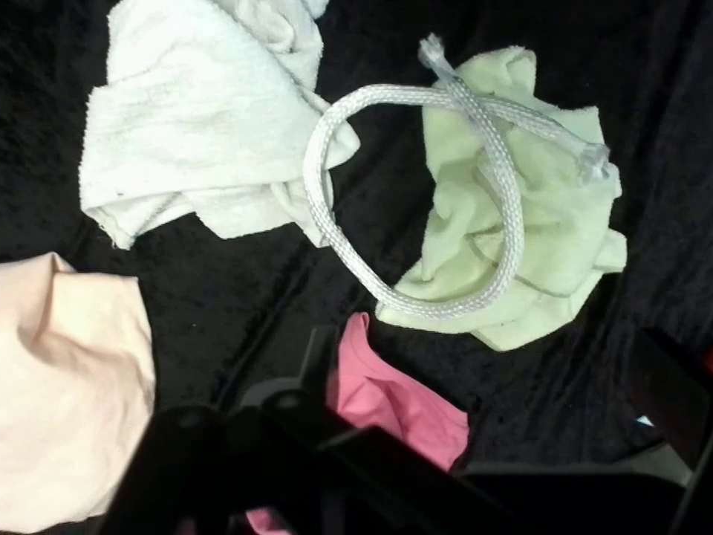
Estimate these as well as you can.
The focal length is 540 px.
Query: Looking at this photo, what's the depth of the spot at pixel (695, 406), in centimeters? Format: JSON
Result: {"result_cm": 12.3}
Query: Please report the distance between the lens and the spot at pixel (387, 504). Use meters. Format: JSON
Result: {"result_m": 0.080}
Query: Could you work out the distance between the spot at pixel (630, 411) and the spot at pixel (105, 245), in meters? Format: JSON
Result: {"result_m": 0.478}
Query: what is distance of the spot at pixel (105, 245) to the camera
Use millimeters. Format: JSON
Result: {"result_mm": 461}
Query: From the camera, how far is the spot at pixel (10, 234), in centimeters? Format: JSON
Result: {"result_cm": 46.2}
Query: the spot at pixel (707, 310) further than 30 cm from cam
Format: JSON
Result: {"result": true}
